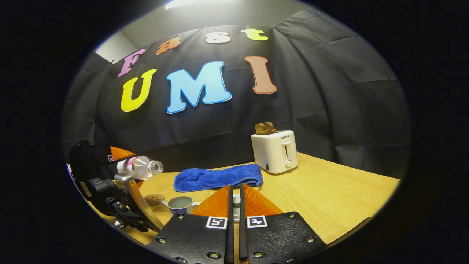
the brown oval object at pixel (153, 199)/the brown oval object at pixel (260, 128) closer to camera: the brown oval object at pixel (153, 199)
